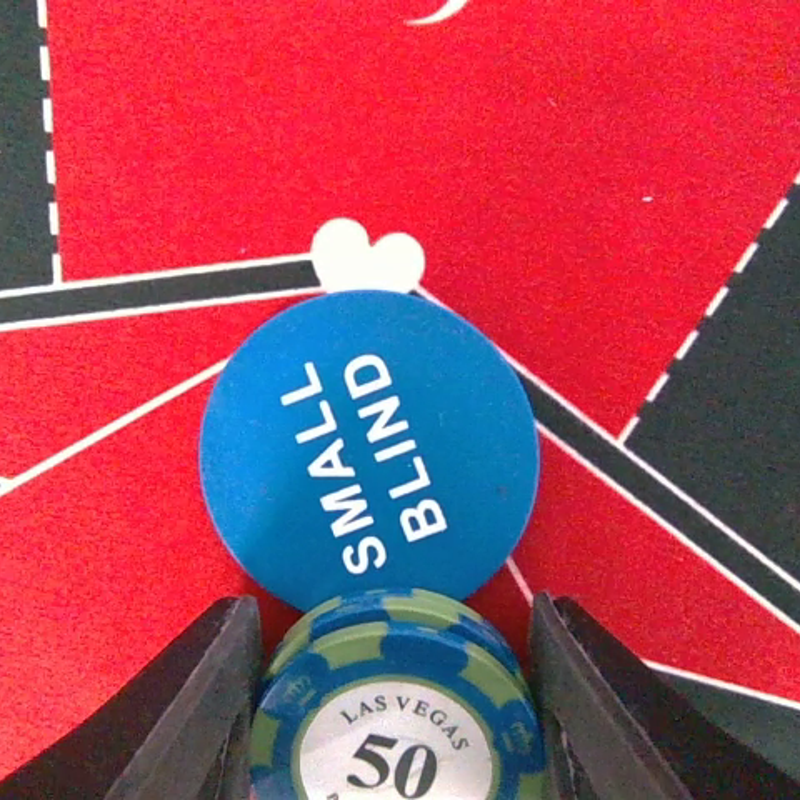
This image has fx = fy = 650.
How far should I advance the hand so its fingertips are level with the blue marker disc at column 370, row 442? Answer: Approximately 1.0 centimeters.
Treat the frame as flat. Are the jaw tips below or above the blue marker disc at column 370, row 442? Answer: Below.
